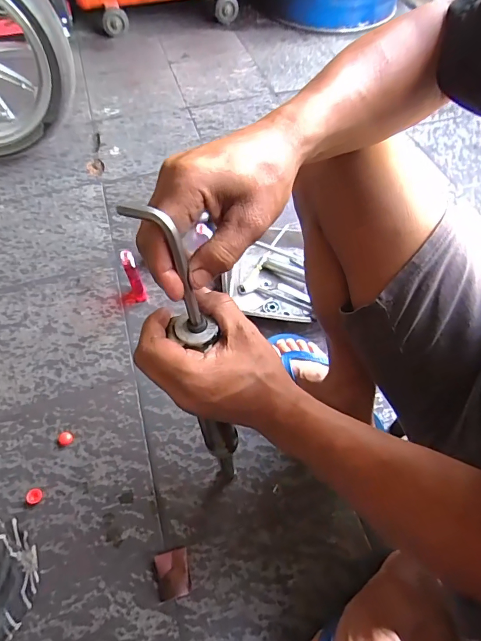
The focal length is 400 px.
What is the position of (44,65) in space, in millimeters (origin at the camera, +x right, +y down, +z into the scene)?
(-453, -591, 920)

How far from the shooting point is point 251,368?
300 mm

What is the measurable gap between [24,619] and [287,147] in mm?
684

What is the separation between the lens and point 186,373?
11.21 inches

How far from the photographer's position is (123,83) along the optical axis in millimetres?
1293

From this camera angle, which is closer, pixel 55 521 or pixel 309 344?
pixel 55 521

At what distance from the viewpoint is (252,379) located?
0.982 feet

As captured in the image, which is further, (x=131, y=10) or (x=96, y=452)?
(x=131, y=10)

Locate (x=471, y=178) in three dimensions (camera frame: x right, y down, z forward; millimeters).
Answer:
(616, -378, 1061)

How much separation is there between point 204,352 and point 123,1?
165.5 centimetres

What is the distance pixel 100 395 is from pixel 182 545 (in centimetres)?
29.4

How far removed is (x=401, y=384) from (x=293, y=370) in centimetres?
23.8

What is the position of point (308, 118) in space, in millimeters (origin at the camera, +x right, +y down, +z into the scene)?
(49, -145, 286)

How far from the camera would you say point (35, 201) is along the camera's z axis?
100.9 centimetres

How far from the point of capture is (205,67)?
1.339 meters

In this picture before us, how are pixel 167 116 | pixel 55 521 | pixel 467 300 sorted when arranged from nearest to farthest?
pixel 467 300, pixel 55 521, pixel 167 116

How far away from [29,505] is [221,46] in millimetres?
1521

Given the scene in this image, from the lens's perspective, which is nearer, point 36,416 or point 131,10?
point 36,416

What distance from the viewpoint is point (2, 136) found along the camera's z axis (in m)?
1.018

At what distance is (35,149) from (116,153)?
0.218 meters

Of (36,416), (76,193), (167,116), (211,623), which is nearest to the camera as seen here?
(211,623)

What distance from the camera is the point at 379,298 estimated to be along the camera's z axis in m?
0.443

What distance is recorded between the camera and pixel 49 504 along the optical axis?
2.062ft
